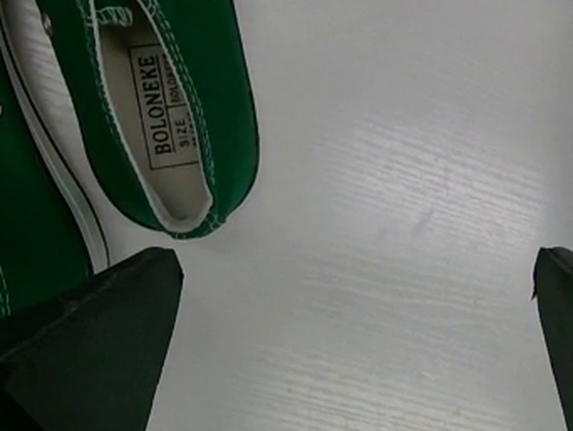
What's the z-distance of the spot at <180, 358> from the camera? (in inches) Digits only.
11.9
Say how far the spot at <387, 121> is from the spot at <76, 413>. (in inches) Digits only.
9.1
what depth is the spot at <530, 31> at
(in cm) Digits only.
32.0
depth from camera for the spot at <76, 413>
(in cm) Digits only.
10.9
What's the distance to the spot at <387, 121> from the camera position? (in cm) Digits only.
31.0
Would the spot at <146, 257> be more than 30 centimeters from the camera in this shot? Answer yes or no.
no
